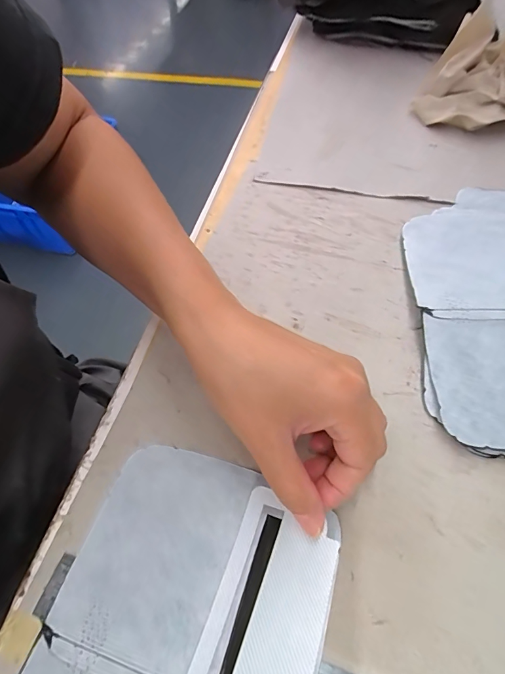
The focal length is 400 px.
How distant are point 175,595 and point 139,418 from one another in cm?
10.0

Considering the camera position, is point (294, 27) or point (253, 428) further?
point (294, 27)

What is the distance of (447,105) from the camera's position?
1.334ft

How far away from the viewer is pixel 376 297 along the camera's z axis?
1.001ft

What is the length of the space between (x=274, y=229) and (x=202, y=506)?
22.7 cm

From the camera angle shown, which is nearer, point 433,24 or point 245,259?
point 245,259

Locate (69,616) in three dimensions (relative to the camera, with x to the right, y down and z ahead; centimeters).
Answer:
(-9.1, 13.9, 20.2)

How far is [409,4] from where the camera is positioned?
0.445m

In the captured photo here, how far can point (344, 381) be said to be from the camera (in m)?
0.187

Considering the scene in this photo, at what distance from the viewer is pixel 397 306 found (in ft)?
0.983

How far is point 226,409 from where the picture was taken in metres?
0.197

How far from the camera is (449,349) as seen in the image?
10.53 inches

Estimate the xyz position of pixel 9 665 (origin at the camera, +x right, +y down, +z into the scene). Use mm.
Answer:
(-116, 157, 194)

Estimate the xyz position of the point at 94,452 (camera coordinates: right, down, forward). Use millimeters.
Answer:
(-97, 72, 250)

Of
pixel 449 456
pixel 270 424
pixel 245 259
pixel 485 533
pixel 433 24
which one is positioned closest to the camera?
pixel 270 424

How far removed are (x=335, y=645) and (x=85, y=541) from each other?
14.0 cm

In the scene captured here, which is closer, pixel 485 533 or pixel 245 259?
pixel 485 533

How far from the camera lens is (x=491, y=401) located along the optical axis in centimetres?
24.7

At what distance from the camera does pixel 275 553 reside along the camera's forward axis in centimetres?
20.6

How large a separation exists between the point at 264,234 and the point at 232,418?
19.5cm

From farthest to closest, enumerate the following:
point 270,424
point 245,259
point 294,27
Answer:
point 294,27 → point 245,259 → point 270,424

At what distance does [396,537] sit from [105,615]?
15.6cm

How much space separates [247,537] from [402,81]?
1.649 feet
